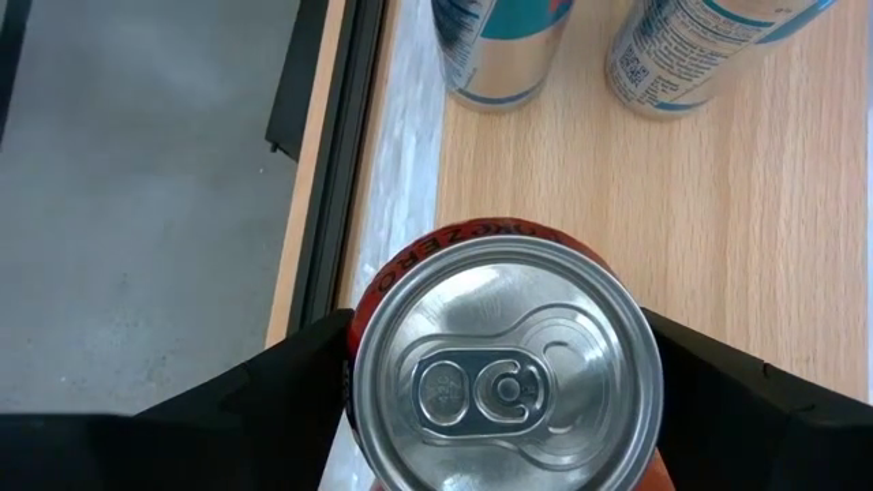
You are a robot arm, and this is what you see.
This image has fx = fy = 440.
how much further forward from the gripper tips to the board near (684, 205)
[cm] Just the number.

10.0

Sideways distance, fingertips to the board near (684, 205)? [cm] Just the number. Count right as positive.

+10.1

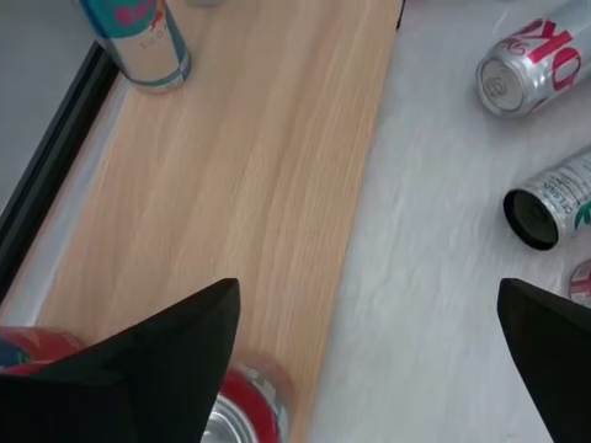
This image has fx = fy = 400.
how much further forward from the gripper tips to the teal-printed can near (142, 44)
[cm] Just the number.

19.3

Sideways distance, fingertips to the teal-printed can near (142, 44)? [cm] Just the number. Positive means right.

-13.6

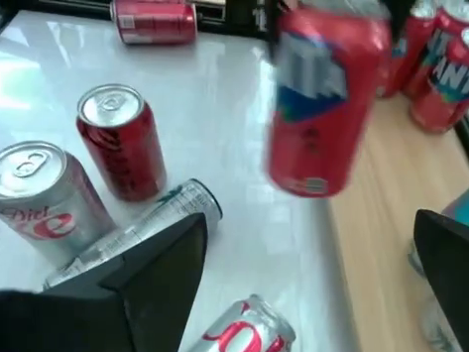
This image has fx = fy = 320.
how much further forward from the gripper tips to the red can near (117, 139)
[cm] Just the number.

17.2

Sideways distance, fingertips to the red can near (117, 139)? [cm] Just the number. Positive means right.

-14.9

